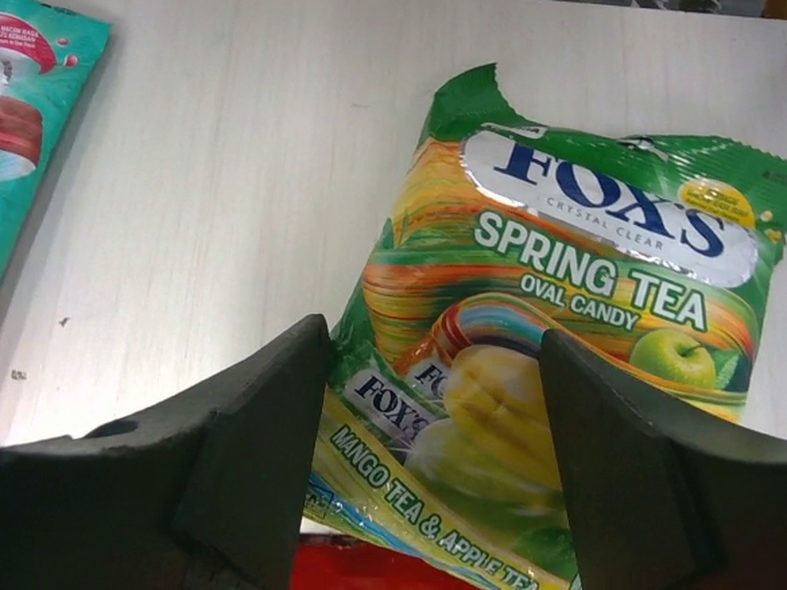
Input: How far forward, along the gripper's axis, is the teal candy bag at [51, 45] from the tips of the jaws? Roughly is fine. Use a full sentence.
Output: Along the gripper's pointing direction, the teal candy bag at [51, 45] lies ahead of the fingertips by 10 cm.
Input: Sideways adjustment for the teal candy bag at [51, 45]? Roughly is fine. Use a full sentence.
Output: Compared with the fingertips, the teal candy bag at [51, 45] sits off to the side by 13 cm left.
